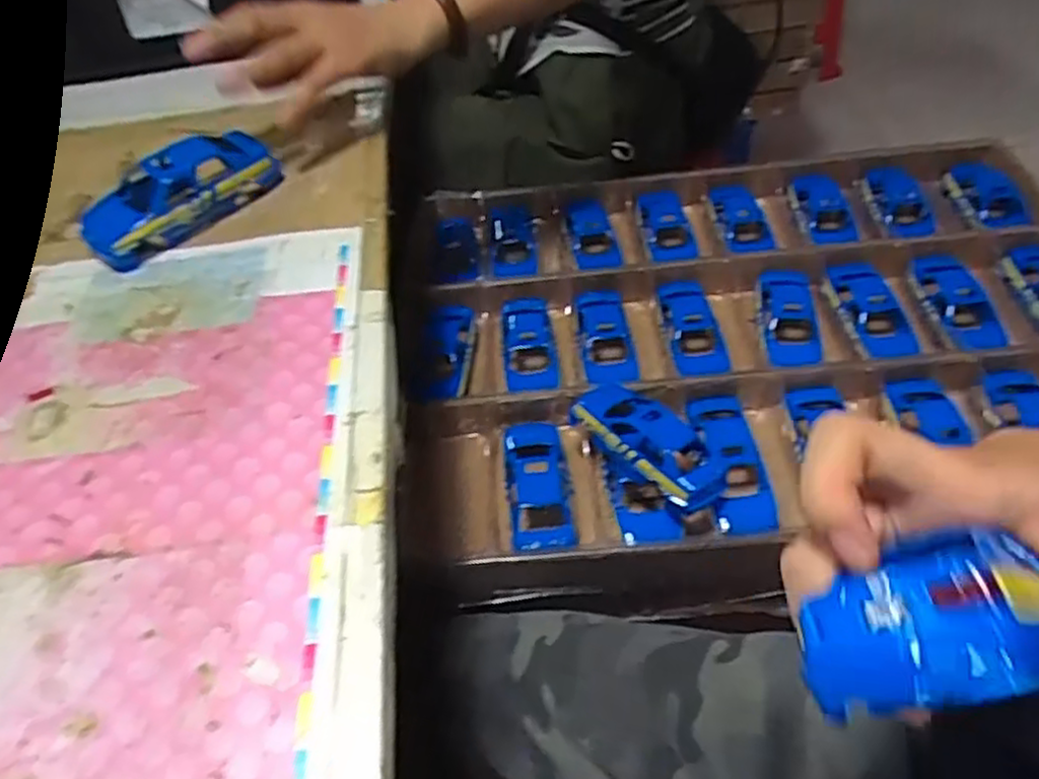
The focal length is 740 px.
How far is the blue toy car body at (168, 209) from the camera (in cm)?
48.0
